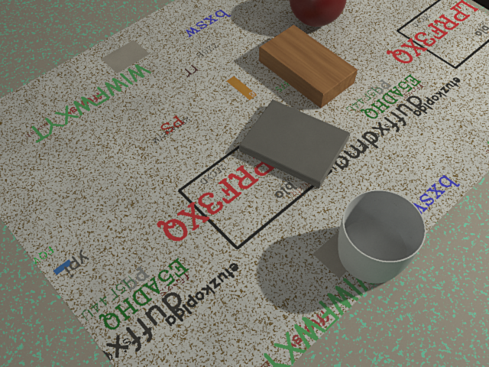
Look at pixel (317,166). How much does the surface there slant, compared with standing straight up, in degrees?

~90 deg

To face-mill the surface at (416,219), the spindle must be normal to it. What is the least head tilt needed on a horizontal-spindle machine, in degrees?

~1 deg

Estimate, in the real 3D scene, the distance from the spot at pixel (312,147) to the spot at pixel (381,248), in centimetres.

~12.1 cm

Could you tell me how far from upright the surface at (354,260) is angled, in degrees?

~2 deg

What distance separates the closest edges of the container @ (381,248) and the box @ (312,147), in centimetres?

~4.7 cm

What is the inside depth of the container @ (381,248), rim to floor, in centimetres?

~4.5 cm

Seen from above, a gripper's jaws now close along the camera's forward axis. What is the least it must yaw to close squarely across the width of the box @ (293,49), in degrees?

~47 deg

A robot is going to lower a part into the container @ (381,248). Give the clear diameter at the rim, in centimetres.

~6.5 cm

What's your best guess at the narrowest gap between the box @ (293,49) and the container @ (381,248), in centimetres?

~13.8 cm

